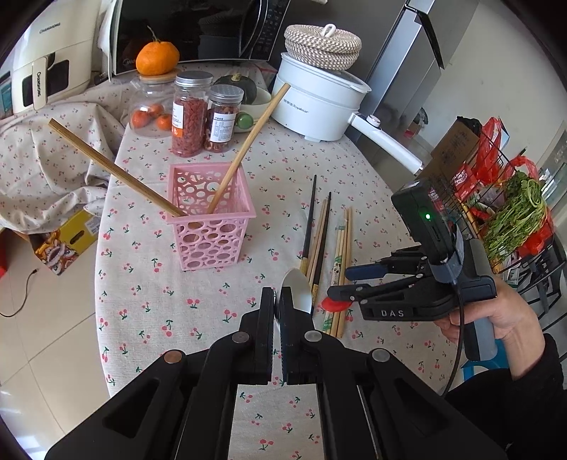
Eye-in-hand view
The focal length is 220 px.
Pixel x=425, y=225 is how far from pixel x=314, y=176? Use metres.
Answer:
0.307 m
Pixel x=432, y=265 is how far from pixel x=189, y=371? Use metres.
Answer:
0.170 m
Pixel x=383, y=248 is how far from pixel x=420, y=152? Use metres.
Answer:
2.445 m
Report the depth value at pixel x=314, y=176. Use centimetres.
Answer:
41.5 cm
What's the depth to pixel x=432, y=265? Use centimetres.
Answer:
13.6 cm
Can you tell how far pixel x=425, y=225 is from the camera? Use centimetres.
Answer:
13.1 cm
